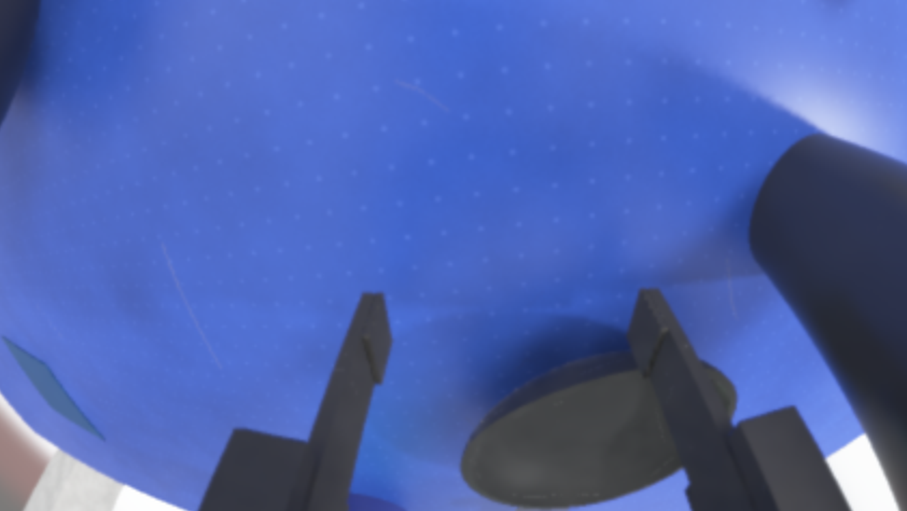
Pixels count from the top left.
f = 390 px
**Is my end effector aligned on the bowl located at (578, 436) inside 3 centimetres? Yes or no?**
no

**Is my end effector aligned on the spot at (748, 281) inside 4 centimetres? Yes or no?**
no

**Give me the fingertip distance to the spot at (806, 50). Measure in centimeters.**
10.6

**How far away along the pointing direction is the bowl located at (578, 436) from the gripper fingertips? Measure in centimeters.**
0.9

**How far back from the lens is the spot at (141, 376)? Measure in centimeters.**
12.8

